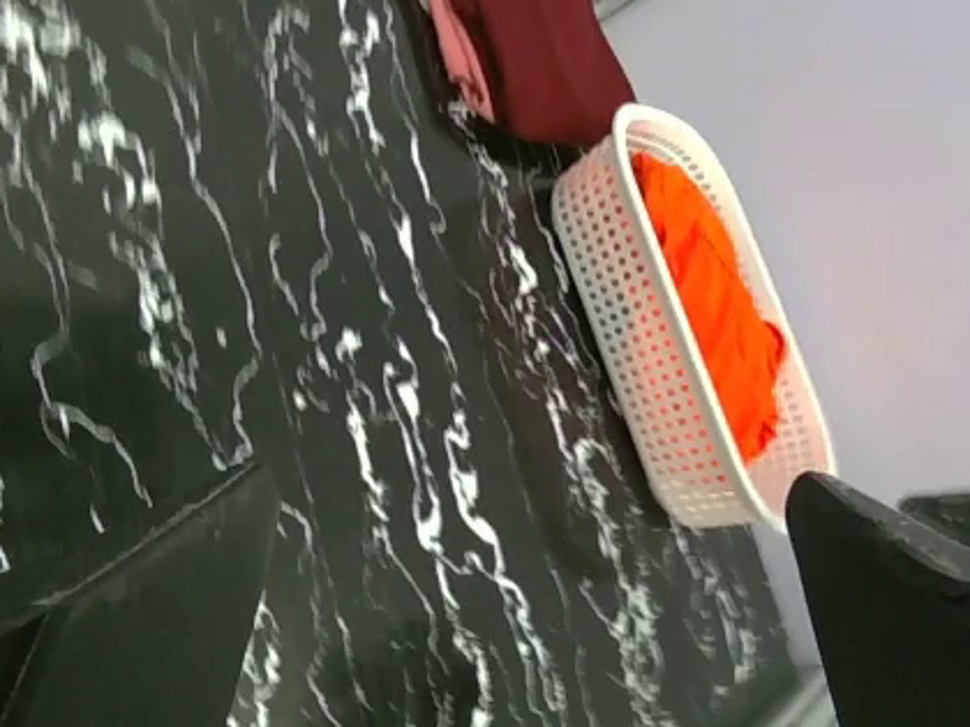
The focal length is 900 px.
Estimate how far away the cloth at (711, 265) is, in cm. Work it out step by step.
Actual size ≈ 23.3 cm
Edge pixels: (674, 167), (775, 430)
Size in the image = √((775 - 674)² + (430 - 167)²) = 282 px
Distance = focal length × actual size / size in the image = 900 × 23.3 / 282 = 74.4 cm
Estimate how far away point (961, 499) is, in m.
0.453
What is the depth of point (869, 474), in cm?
88.0
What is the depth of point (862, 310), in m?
0.853
